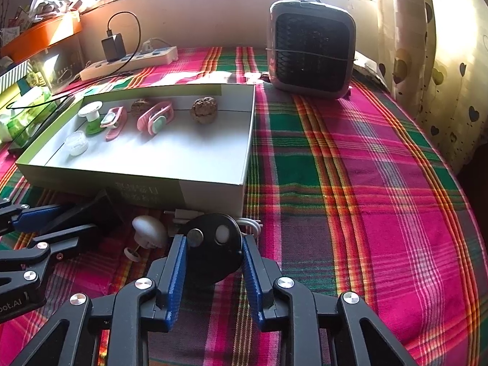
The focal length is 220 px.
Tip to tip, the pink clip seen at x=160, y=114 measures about 4.4 centimeters.
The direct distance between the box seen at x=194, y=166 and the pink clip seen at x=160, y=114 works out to 8.1 centimeters.
